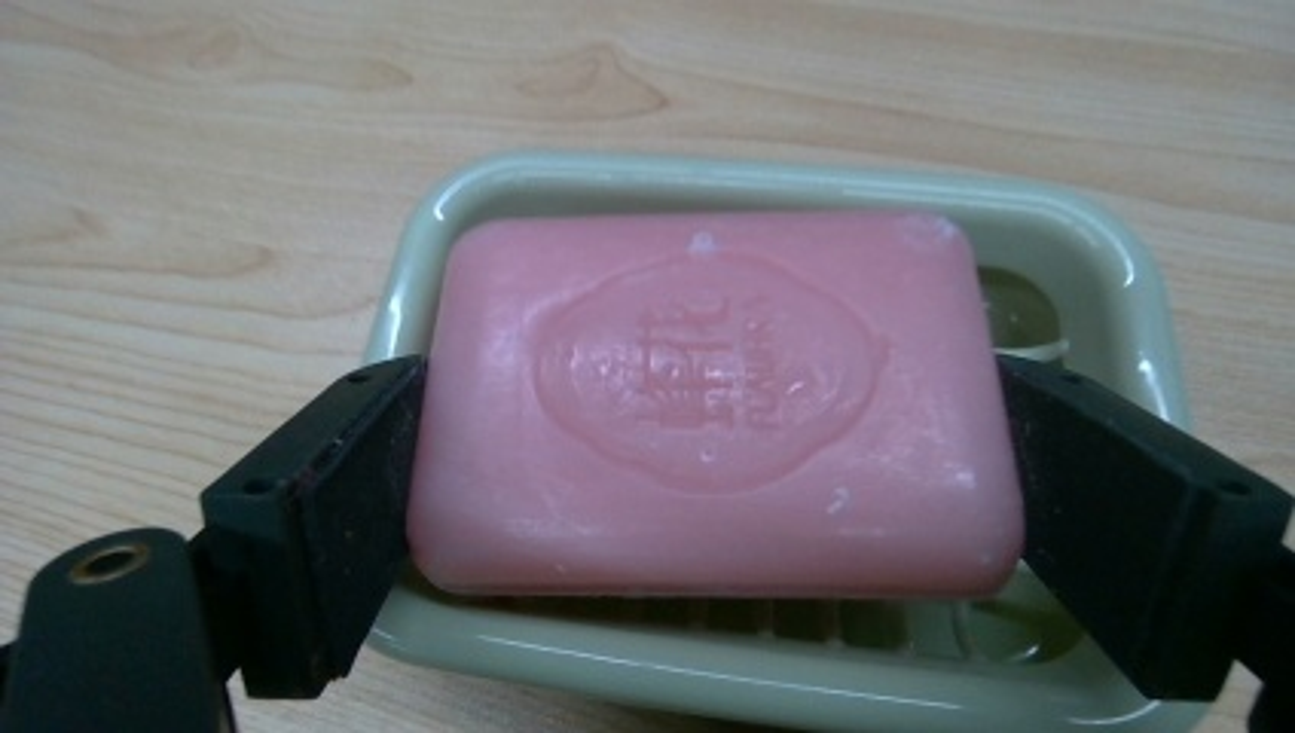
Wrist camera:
Starting at the pink soap in the picture, would you move down or up to reach the soap dish at [817, 664]? Down.
Is the width of the pink soap greater than 4 centimetres? Reply YES or NO. YES.
